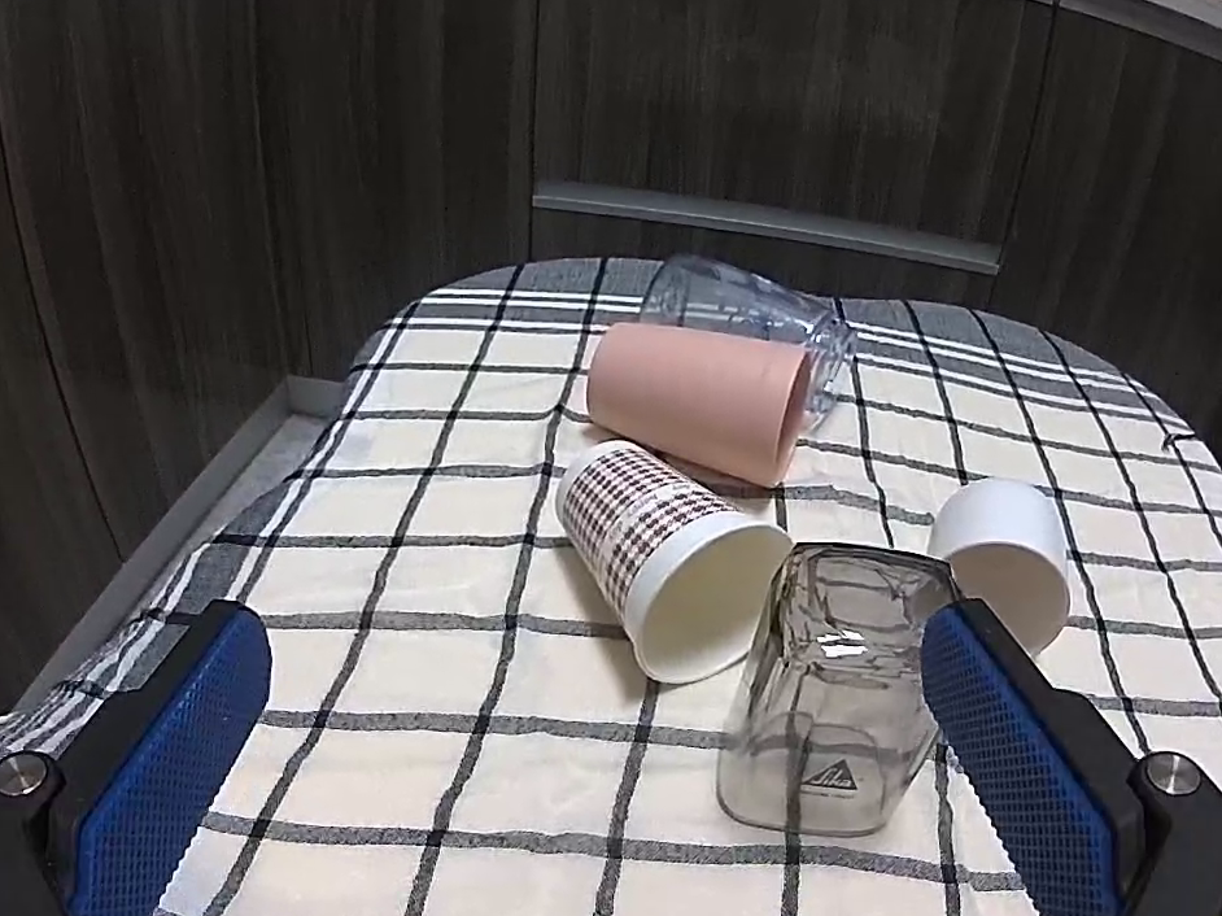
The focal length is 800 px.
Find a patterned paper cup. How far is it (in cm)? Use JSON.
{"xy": [680, 563], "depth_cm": 26.8}
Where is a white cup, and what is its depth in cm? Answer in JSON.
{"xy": [996, 533], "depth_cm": 28.6}
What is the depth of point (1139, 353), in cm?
90.1
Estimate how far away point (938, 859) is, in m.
0.226
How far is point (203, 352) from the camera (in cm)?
93.7
